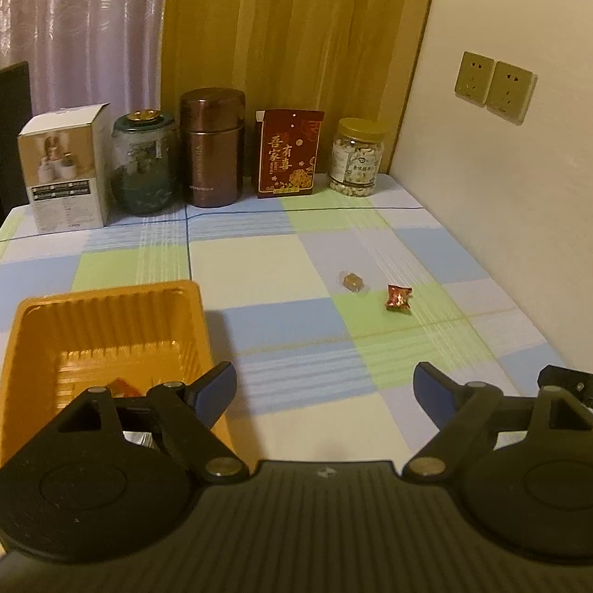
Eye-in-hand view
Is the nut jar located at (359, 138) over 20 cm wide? nope
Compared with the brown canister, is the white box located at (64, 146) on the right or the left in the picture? left
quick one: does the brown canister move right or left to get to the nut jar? right
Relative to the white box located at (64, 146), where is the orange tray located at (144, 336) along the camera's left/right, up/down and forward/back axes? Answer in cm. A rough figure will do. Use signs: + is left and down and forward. (-18, 26, -3)
